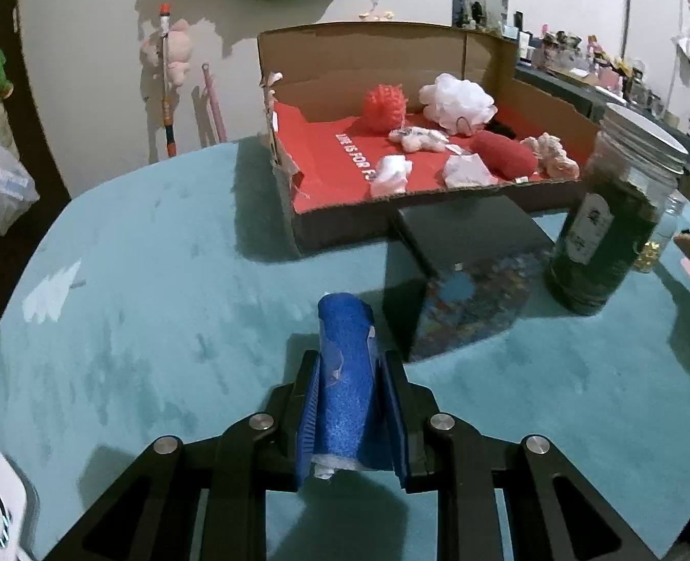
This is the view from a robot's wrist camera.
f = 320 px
(1) What's the depth of the spot at pixel (x=548, y=349) in this frame? Answer in a sentence.
Solution: From the viewpoint of this photo, the spot at pixel (x=548, y=349) is 6.0 in away.
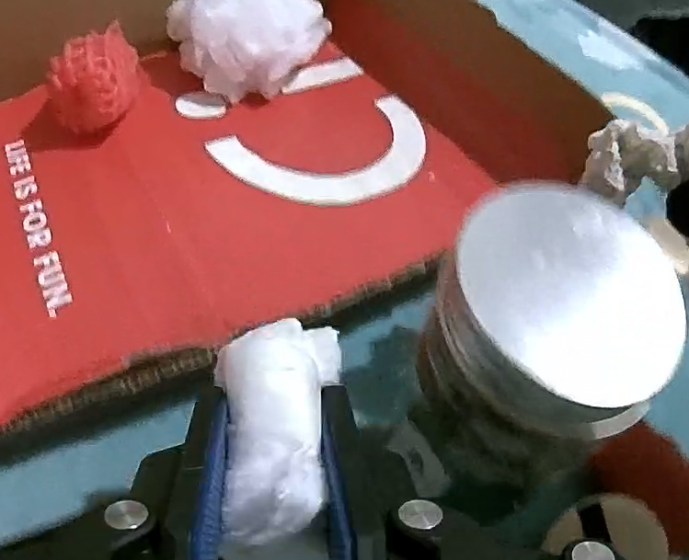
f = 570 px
(2) What's the depth of the spot at pixel (x=154, y=236) in this frame? Answer in a sentence.
Solution: From the viewpoint of this photo, the spot at pixel (x=154, y=236) is 10.3 in away.
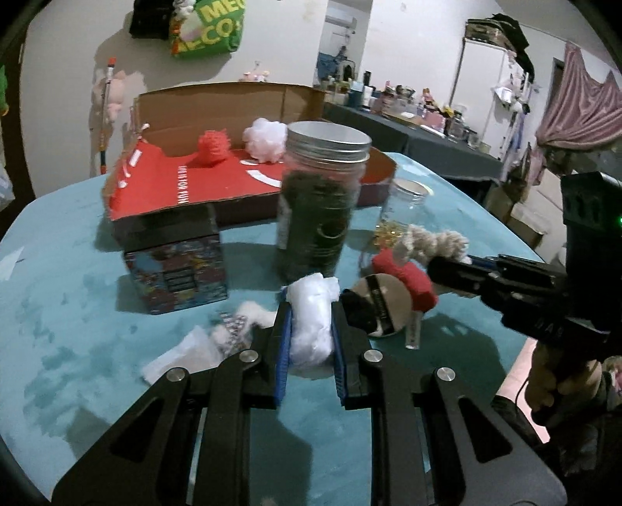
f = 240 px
(3) What's the depth of the spot at pixel (x=318, y=287) in this frame? Answer in a sentence.
Solution: From the viewpoint of this photo, the spot at pixel (x=318, y=287) is 4.4 in away.
